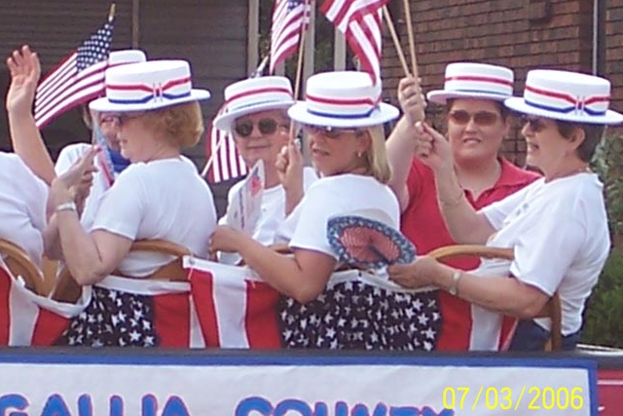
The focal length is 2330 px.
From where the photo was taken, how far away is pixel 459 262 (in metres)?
7.20

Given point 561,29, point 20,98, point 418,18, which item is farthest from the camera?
point 418,18

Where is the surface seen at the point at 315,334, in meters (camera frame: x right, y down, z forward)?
(0.01, 0.35, 6.53)

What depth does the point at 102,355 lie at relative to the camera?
19.5 feet

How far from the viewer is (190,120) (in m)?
6.92

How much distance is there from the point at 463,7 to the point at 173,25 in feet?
9.55

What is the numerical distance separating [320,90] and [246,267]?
23.2 inches

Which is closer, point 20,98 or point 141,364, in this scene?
point 141,364

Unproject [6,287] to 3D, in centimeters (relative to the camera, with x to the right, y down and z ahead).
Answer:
(-83, 22, 637)

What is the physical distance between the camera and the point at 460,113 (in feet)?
26.5

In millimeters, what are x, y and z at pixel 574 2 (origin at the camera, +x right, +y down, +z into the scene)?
(1974, -1540, 17462)

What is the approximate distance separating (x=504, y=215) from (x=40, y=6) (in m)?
10.8

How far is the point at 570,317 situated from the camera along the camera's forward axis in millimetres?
6728

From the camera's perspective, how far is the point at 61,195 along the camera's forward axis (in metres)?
6.47

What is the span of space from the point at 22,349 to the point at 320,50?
48194mm

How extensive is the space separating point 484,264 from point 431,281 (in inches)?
11.3

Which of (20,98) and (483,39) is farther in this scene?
(483,39)

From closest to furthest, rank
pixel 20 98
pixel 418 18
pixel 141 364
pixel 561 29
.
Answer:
pixel 141 364 < pixel 20 98 < pixel 561 29 < pixel 418 18

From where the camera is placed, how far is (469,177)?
8.24m

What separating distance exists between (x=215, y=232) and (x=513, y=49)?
1227 cm

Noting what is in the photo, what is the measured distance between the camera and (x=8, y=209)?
21.6ft

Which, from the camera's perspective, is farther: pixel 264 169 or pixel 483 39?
pixel 483 39

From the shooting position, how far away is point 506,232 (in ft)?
22.1
